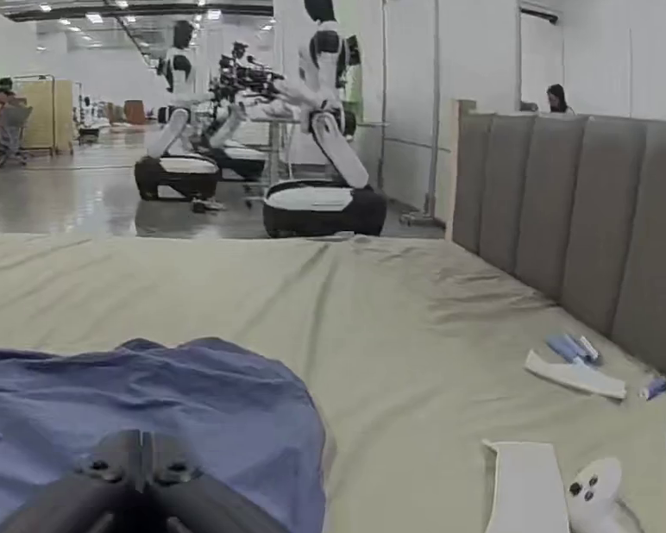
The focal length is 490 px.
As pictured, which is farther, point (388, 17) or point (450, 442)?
point (388, 17)

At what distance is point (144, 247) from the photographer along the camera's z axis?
3.545 ft

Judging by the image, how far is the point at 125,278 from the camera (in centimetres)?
86.5

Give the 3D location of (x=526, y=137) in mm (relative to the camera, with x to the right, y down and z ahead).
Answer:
(436, -259, 1026)

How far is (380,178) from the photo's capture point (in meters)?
4.722

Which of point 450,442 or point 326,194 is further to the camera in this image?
point 326,194

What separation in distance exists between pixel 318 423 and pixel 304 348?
0.669 ft

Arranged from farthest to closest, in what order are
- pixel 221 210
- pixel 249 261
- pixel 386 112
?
pixel 386 112 > pixel 221 210 > pixel 249 261

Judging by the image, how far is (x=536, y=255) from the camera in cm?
100.4

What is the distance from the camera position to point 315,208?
2.751 meters

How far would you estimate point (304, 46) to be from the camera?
2673mm

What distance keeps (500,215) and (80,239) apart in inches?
39.82

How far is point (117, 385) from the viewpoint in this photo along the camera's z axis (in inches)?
19.50

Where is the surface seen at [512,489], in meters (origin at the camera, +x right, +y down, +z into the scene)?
(0.184, 0.203, 0.433)

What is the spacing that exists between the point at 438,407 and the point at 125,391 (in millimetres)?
358

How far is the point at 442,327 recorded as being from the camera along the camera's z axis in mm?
802

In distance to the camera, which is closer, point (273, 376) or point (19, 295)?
point (273, 376)

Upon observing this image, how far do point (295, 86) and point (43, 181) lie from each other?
3.953 metres

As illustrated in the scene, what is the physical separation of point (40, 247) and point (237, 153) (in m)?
4.397

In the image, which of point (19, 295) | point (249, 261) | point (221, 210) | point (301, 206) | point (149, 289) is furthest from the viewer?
point (221, 210)

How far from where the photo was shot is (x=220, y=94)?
12.851 feet

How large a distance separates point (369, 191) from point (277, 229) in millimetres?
597

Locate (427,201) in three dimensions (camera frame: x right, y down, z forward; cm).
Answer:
(75.3, -48.5, 386.6)
